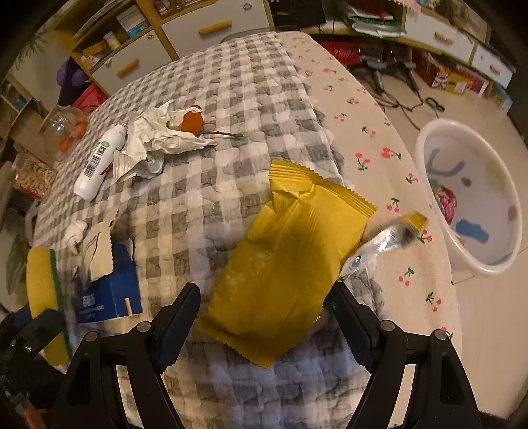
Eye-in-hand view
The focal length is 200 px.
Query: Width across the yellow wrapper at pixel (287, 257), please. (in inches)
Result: 2.2
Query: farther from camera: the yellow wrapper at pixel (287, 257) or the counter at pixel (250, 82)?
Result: counter
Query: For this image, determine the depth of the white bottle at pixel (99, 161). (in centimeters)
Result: 18.0
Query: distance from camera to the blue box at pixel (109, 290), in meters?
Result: 0.122
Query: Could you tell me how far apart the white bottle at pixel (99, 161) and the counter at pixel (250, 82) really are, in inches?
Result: 8.3
